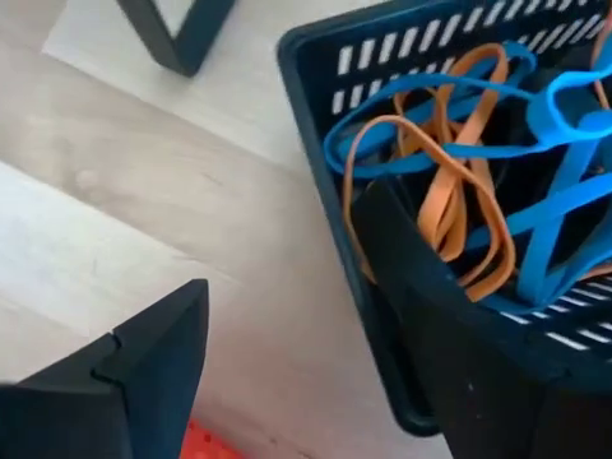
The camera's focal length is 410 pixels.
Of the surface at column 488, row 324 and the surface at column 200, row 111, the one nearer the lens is the surface at column 488, row 324.
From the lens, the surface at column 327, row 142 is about 156 mm away.
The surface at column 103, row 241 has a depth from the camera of 156 mm.
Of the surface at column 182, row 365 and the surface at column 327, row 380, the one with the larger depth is the surface at column 327, row 380.
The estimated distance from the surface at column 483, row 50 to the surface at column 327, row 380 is 130 mm.
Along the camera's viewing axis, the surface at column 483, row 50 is 145 mm out.
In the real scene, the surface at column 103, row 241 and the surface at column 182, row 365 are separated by 96 mm, point to point.
